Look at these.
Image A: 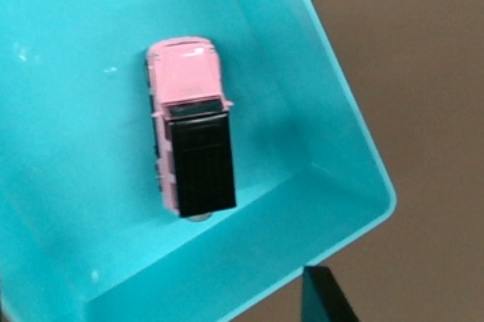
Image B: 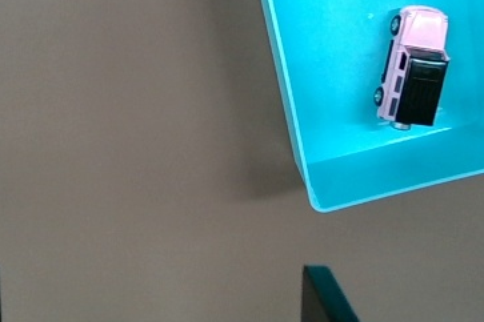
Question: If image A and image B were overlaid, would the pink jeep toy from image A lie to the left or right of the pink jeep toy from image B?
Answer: left

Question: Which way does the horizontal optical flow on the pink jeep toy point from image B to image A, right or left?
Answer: left

